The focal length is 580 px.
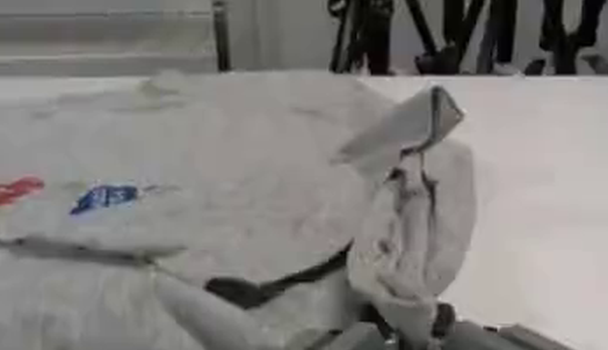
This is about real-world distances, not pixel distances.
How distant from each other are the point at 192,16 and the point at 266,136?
841 millimetres

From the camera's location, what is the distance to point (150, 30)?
3.731 ft

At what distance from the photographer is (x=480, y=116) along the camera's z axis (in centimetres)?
47.4

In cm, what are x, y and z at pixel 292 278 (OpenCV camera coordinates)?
(-0.4, 4.6, 26.2)

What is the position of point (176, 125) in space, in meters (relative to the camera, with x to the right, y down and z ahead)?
(-0.094, -0.037, 0.460)

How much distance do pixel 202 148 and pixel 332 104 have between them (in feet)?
0.408

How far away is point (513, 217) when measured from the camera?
32.6 centimetres

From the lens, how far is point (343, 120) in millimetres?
456

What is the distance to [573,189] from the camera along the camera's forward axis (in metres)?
0.352

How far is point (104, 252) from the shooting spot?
0.290 metres

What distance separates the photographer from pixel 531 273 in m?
0.275

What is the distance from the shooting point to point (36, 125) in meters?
0.471

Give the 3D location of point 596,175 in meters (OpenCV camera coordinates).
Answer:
(0.197, 0.000, 0.369)

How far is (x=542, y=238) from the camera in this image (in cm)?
30.3
